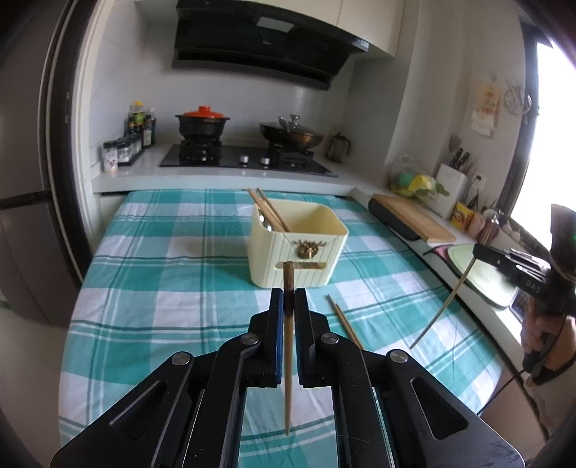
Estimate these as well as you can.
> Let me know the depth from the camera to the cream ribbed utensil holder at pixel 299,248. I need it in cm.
36.5 centimeters
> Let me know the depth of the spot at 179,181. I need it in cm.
65.3 centimeters
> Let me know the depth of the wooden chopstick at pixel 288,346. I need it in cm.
11.5 centimeters
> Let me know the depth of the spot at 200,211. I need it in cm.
59.1 centimeters
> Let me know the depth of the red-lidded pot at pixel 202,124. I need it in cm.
77.2 centimeters
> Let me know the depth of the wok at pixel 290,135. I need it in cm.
87.6 centimeters
